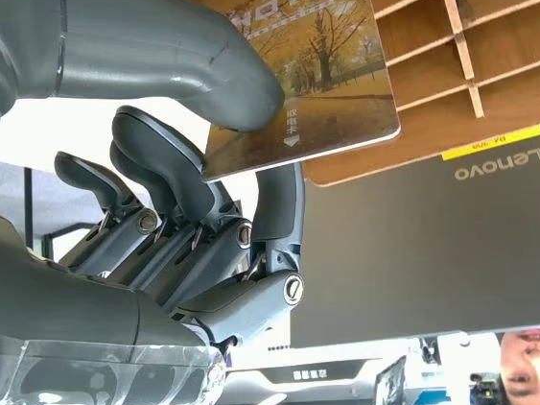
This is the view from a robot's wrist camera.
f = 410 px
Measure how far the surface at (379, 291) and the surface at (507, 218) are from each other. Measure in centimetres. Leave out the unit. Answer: 10.8
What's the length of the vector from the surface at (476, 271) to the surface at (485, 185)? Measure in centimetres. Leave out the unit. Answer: 6.9
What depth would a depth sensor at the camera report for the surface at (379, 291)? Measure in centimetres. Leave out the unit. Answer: 32.3
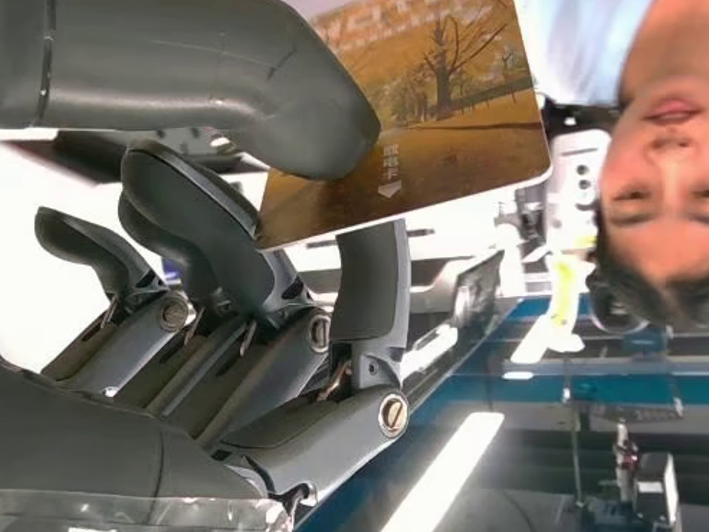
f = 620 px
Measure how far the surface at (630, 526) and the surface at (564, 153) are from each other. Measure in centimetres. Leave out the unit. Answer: 114.3
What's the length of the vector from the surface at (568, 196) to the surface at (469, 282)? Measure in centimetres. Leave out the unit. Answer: 327.3
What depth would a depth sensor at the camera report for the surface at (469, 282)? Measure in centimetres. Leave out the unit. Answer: 506.5
